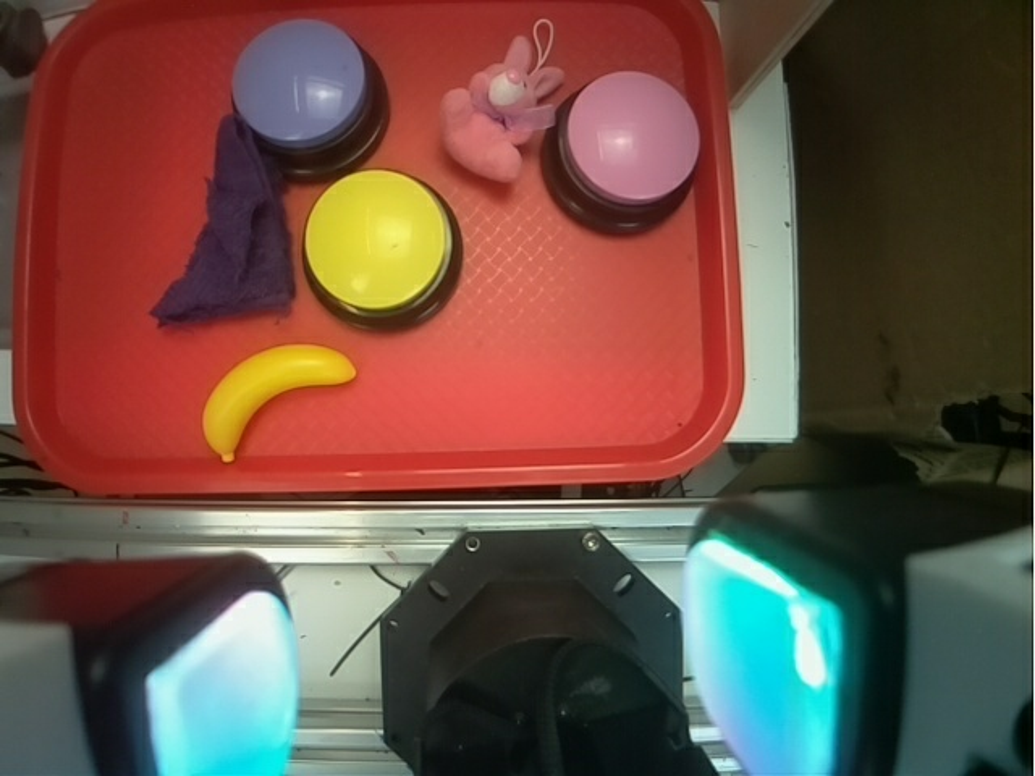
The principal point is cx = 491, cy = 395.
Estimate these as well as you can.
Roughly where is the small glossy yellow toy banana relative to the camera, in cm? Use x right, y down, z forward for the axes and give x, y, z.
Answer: (-11.6, -0.2, 28.0)
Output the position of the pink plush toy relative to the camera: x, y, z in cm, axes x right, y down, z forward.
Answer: (0.3, -14.9, 28.0)
